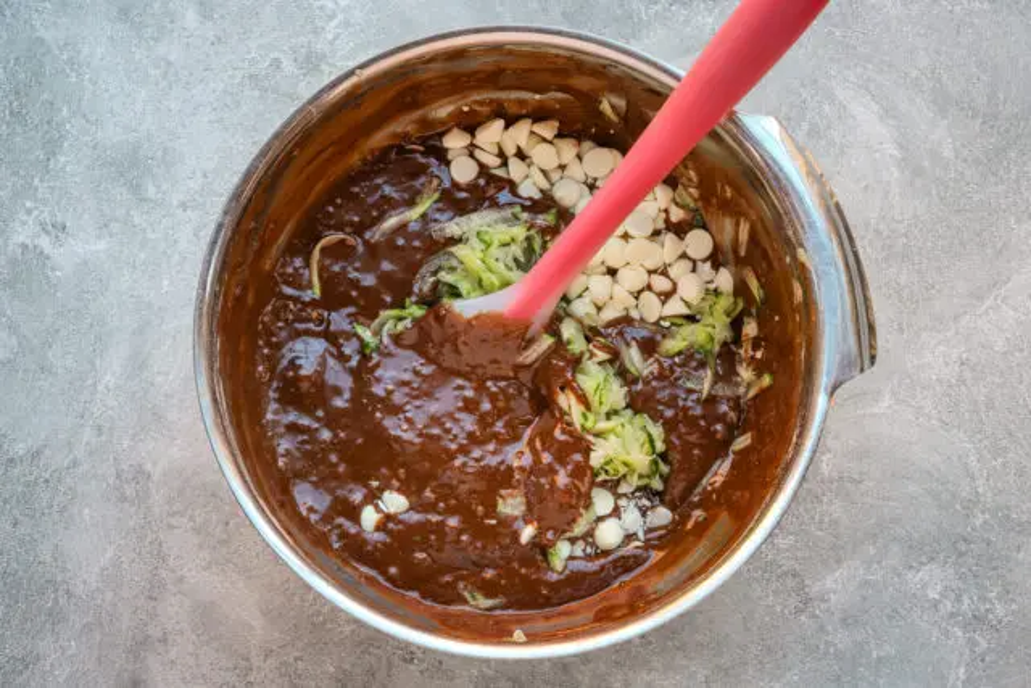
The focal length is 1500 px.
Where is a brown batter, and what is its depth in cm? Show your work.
Position in the image: (447, 408)
Edge pixels: (277, 273), (645, 563)
Span in pixels = sqrt((645 - 277)^2 + (563 - 273)^2) = 469 px
True span ≈ 18.6 cm
Distance from the camera = focal length * true span / span in pixels = 1500 * 18.6 / 469 = 59.5 cm
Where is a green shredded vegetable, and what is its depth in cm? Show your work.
Position in the image: (616, 429)
Edge pixels: (579, 366), (656, 489)
Span in pixels = sqrt((656 - 579)^2 + (489 - 366)^2) = 145 px
True span ≈ 5.8 cm
Distance from the camera = focal length * true span / span in pixels = 1500 * 5.8 / 145 = 60.0 cm
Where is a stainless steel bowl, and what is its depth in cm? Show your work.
Position in the image: (538, 91)
Edge pixels: (215, 231), (867, 366)
Span in pixels = sqrt((867 - 215)^2 + (366 - 231)^2) = 666 px
True span ≈ 25.4 cm
Distance from the camera = focal length * true span / span in pixels = 1500 * 25.4 / 666 = 57.2 cm
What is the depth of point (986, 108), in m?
0.640
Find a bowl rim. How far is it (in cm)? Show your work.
Position in the image: (232, 456)
Edge pixels: (285, 123), (648, 625)
Span in pixels = sqrt((648 - 285)^2 + (625 - 123)^2) = 619 px
True span ≈ 22.7 cm
Distance from the camera = focal length * true span / span in pixels = 1500 * 22.7 / 619 = 55.0 cm
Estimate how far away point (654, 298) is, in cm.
61.2
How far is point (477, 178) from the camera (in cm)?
61.6
